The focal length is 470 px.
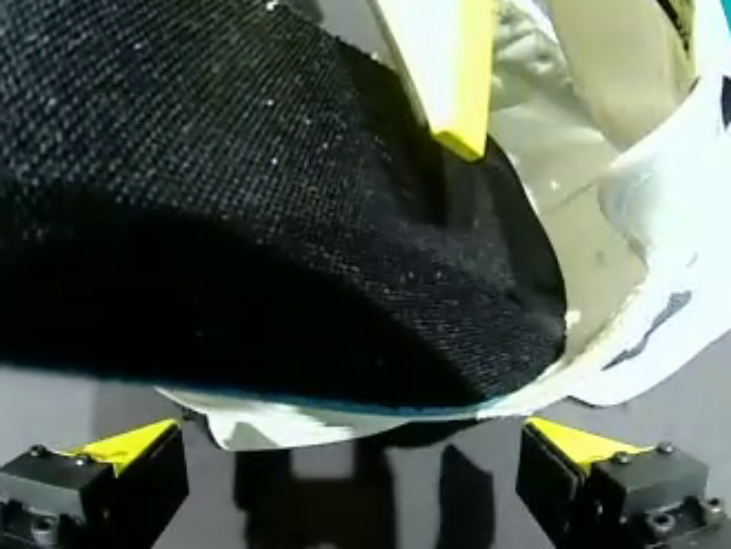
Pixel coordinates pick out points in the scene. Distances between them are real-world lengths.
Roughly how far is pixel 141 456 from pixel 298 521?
9.5 centimetres

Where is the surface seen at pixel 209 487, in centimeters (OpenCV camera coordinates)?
(-6.1, 8.5, 16.6)

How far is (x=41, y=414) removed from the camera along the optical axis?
0.570ft

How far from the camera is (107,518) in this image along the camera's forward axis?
0.222 ft

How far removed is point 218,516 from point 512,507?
0.377ft

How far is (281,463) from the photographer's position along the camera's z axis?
17.0cm

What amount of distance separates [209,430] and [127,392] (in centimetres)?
4.6

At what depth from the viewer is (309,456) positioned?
17.2 cm

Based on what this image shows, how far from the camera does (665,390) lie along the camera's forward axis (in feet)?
0.588

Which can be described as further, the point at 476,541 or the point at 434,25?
the point at 476,541

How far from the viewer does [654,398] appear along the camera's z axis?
17.8cm

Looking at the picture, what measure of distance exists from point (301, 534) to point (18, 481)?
0.124 meters

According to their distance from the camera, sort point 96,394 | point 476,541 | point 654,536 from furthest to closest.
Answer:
point 96,394, point 476,541, point 654,536

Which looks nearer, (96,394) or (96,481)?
(96,481)

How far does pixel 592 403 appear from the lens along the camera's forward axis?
0.576 feet

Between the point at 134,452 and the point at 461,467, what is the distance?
0.125m

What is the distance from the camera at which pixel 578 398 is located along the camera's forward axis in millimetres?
177

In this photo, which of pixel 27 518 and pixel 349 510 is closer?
pixel 27 518

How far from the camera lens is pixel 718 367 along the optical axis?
18.1cm

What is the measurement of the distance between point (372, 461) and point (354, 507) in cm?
2.0

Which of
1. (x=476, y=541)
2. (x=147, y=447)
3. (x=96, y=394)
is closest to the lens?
(x=147, y=447)

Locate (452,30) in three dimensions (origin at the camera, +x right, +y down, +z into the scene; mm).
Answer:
(15, -40, 70)

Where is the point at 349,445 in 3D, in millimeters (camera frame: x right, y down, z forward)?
(-6, 66, 173)
